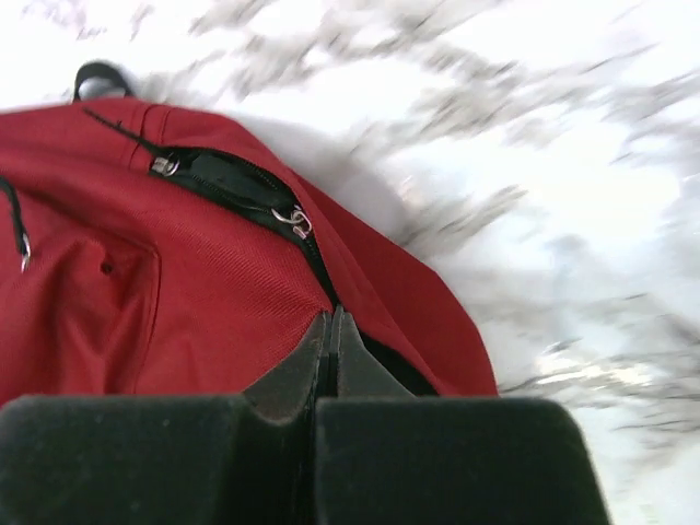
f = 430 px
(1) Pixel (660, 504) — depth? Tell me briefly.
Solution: Somewhere near 21.8 centimetres.
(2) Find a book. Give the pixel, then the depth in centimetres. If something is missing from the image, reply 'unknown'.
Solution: unknown
